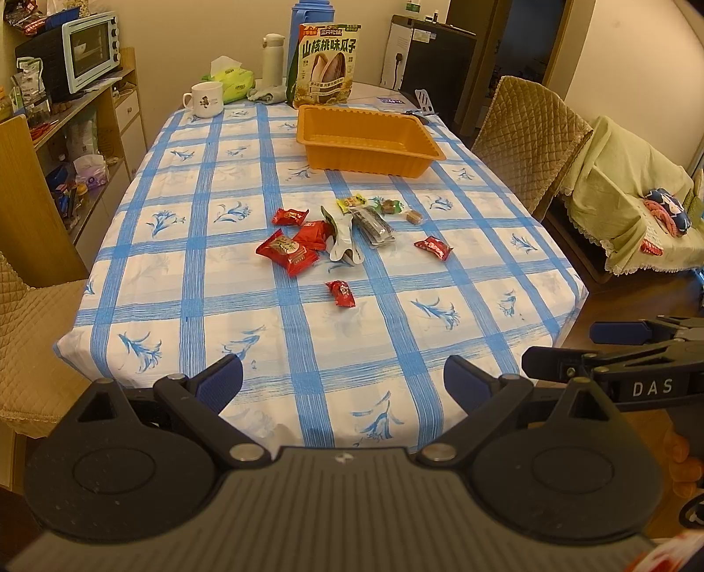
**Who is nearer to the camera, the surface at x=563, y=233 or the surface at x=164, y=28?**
the surface at x=164, y=28

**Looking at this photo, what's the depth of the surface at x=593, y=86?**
143.5cm

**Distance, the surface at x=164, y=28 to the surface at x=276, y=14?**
52.5cm

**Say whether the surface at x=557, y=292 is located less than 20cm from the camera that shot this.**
no

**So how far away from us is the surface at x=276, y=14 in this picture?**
109.9cm

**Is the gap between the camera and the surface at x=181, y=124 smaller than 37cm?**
no

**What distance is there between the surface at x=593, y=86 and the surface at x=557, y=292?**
211.5cm

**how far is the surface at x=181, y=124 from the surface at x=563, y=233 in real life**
232.4cm

